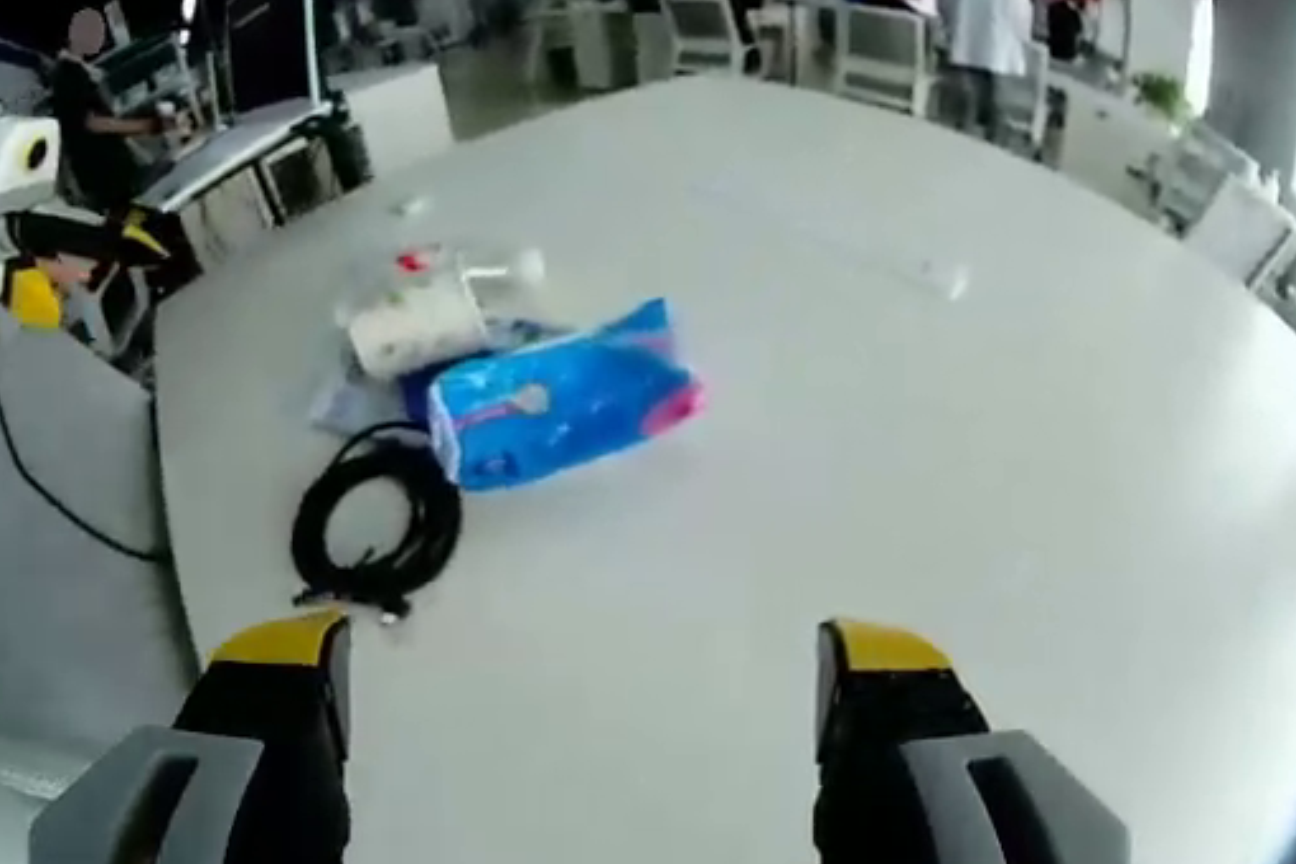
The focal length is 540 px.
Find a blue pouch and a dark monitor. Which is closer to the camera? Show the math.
Blue pouch: pixel (527, 415), depth ~ 28.2 cm
Dark monitor: pixel (273, 8), depth ~ 53.1 cm
Comparison: 28.2 < 53.1
Closer to the camera: blue pouch
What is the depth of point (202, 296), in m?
0.567
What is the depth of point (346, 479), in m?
0.305
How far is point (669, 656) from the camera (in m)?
0.213
